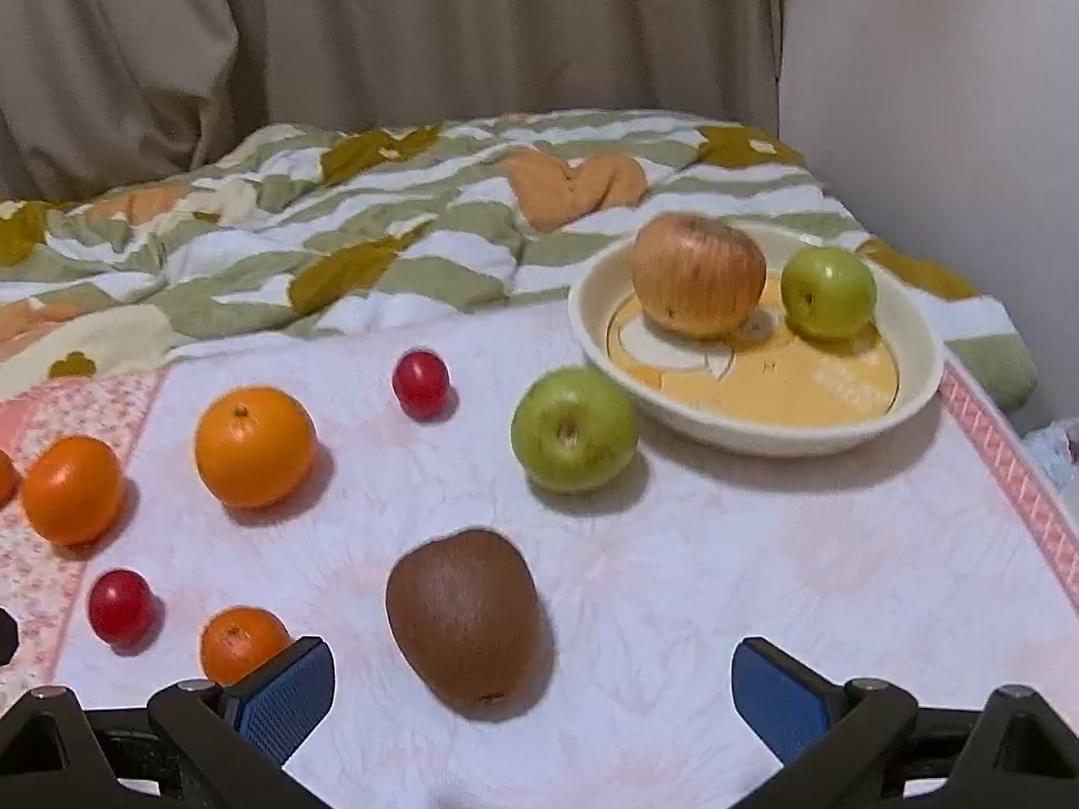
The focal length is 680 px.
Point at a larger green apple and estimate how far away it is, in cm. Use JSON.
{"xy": [575, 427], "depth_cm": 27.2}
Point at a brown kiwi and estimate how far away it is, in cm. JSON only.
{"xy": [470, 619], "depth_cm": 21.9}
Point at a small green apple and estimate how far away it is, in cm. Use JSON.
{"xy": [826, 291], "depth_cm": 32.6}
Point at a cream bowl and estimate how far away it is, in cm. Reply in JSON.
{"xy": [921, 382], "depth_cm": 29.4}
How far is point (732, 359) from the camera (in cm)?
34.8
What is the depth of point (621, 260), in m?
0.382
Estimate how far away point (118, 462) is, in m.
0.308
